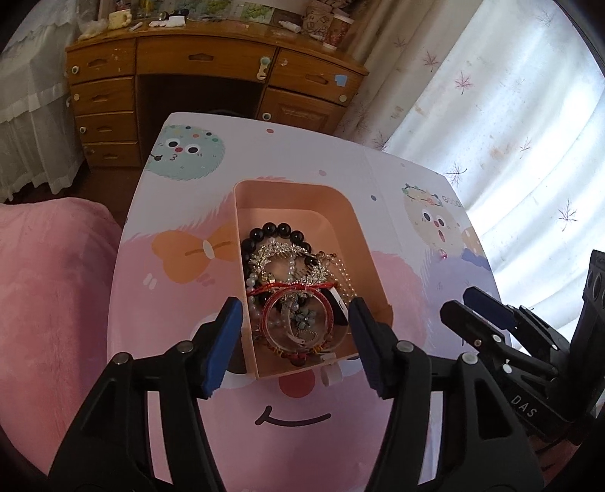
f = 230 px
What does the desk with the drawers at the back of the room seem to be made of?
It seems to be made of wood.

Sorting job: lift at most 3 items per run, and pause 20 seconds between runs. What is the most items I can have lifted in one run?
3 items

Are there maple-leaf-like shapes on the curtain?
Yes, there are.

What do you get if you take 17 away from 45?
28

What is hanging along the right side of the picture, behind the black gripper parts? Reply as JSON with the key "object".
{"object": "curtain"}

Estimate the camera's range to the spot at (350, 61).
roughly 0.707 metres

